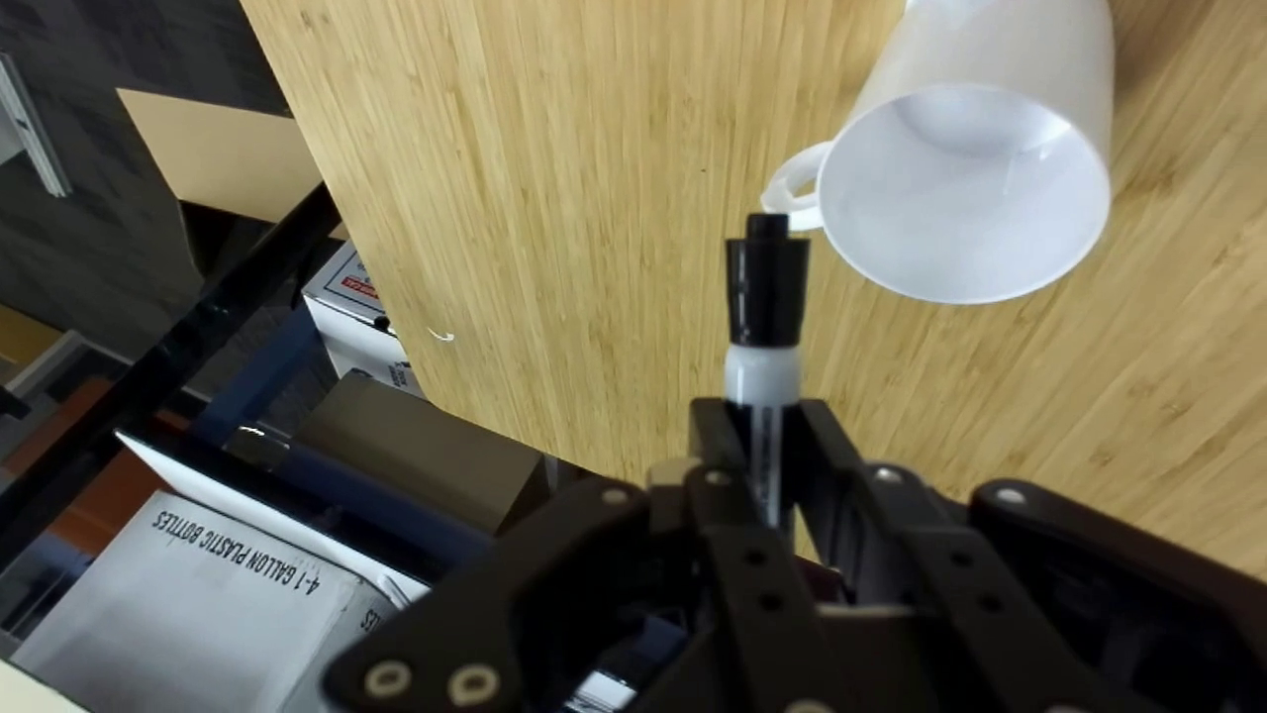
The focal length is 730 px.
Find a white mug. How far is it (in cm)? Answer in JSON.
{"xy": [956, 204], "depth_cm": 22.1}
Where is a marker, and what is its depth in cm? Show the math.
Position in the image: (767, 258)
Endpoints: (724, 372), (798, 376)
Size in pixels = √((798 - 724)² + (376 - 372)²) = 74 px
Actual size ≈ 1.6 cm
Distance from the camera = focal length · actual size / size in pixels = 730 · 1.6 / 74 = 15.8 cm
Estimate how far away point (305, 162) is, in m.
1.147
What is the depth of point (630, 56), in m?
0.296
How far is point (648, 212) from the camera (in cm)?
36.0
